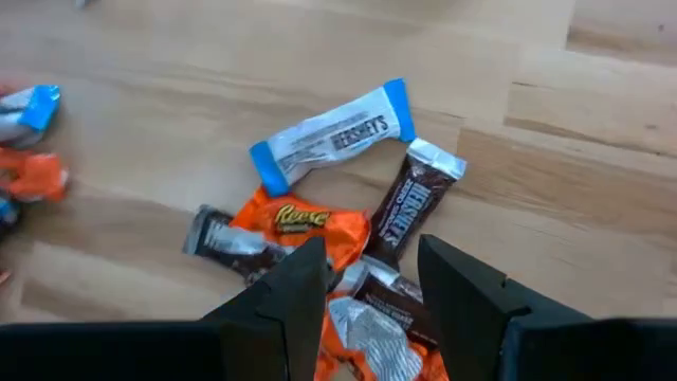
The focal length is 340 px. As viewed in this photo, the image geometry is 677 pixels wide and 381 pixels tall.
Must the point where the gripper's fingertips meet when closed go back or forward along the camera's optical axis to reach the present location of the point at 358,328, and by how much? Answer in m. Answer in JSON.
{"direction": "forward", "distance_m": 0.072}

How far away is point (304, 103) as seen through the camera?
206 mm

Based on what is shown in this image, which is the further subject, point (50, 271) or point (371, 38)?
point (50, 271)

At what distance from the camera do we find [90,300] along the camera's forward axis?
0.219 meters

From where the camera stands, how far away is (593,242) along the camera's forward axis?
0.600 ft

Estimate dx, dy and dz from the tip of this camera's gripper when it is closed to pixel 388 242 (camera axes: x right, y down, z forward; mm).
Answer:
(14, 10, 81)

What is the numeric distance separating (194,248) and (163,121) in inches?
3.30

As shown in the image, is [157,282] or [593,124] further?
[157,282]

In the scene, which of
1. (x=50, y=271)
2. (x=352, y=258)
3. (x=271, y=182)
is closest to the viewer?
(x=352, y=258)

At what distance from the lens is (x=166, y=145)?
216mm

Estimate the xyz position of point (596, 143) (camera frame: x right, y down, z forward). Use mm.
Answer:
(136, -26, 184)

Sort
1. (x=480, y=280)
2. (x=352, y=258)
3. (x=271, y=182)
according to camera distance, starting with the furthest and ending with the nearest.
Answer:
1. (x=271, y=182)
2. (x=352, y=258)
3. (x=480, y=280)

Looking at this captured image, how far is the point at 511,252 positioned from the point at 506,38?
0.121 metres

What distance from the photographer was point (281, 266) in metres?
0.082

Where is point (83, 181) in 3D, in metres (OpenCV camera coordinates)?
(-0.171, -0.006, 0.222)

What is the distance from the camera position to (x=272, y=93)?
209 millimetres

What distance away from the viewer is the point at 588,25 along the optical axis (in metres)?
0.191

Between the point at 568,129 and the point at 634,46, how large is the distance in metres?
0.059

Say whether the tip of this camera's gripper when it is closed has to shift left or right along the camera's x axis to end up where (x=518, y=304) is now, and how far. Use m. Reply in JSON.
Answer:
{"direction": "right", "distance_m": 0.022}

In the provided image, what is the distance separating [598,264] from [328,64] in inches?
7.36

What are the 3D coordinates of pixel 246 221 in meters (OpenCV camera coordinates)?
(-0.054, 0.017, 0.192)

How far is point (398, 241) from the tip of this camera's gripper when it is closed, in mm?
84

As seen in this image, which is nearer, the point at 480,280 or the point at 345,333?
the point at 480,280

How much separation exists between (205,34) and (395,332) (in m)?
0.210

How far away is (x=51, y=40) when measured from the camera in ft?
0.746

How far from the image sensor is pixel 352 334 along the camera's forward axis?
0.595 feet

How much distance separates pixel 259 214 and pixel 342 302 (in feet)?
0.217
